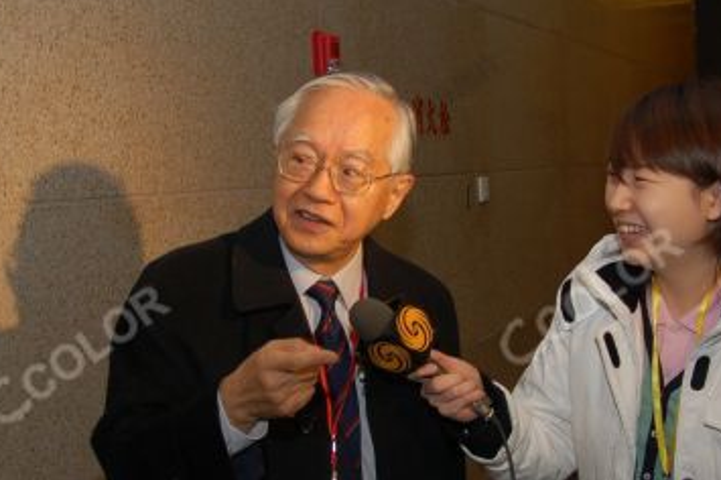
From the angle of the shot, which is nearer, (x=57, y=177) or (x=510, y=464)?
(x=510, y=464)

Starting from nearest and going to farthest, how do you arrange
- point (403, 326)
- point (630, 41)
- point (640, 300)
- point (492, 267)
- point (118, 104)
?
point (403, 326)
point (640, 300)
point (118, 104)
point (492, 267)
point (630, 41)

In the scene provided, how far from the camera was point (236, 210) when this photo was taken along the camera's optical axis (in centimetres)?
249

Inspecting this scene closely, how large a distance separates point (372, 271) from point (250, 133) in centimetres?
92

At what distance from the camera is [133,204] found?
217cm

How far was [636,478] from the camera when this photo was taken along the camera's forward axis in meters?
1.66

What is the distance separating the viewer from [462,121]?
390cm

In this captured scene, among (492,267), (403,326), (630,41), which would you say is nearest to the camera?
(403,326)

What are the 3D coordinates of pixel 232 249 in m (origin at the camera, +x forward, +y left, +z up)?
(1.65, 0.20, -0.02)

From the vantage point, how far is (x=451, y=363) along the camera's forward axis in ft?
5.10

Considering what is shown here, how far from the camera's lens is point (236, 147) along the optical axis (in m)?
2.50

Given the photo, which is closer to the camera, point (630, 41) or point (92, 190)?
point (92, 190)

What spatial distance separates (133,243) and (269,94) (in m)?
0.64

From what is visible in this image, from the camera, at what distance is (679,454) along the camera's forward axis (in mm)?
1591

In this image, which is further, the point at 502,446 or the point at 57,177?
the point at 57,177

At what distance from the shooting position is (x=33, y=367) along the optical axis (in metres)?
1.92

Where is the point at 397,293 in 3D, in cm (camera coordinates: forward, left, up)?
(173, -6, -9)

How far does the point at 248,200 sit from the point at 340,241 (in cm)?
95

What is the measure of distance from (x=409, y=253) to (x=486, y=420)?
1.74m

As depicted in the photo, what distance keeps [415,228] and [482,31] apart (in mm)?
1072

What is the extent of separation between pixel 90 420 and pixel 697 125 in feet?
4.07

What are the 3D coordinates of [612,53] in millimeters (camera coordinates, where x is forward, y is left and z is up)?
(6184, -1458, 1069)

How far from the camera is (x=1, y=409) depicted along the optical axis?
1841mm
